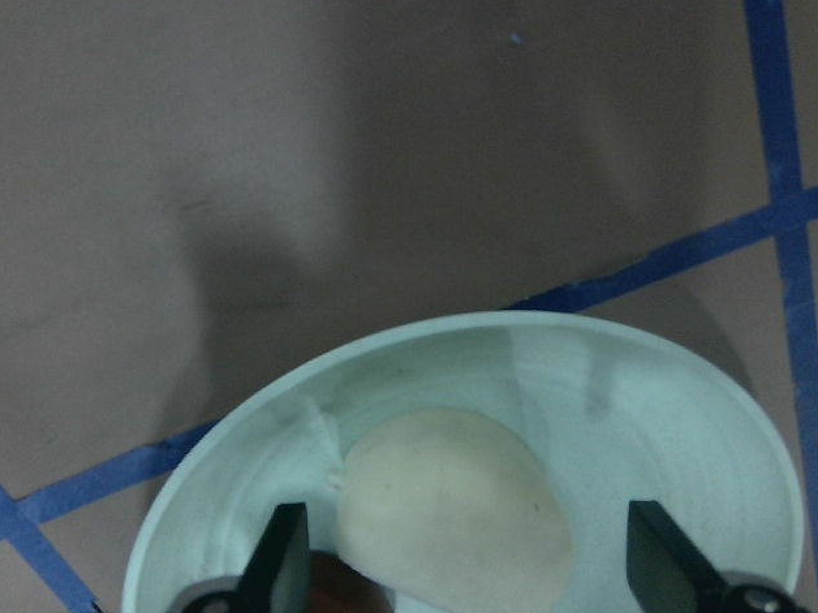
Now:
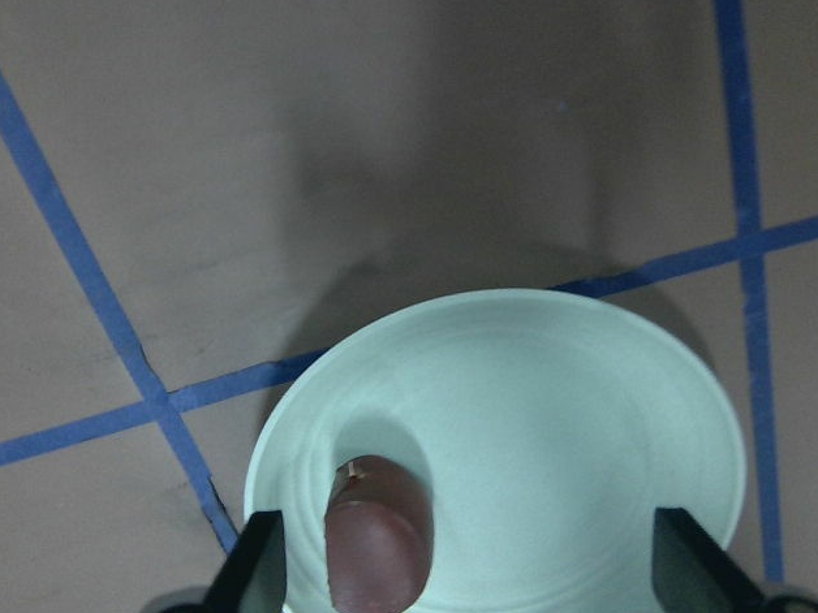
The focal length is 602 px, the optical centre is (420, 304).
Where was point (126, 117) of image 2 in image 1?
out of view
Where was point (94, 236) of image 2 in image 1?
out of view
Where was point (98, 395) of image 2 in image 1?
out of view
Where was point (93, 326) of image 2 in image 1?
out of view
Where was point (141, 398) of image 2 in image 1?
out of view
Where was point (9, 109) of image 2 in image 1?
out of view
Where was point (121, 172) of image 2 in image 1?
out of view
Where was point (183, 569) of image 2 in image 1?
out of view
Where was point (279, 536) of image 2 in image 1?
on the gripper
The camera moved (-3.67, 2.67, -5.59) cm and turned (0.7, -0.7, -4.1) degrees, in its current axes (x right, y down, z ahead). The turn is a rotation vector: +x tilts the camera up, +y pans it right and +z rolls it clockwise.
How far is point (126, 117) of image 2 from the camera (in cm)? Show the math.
Match in image 1: out of view, so can't triangulate
Estimated depth ≈ 18.5 cm
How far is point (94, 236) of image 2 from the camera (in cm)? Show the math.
Match in image 1: out of view, so can't triangulate
Estimated depth ≈ 19.8 cm
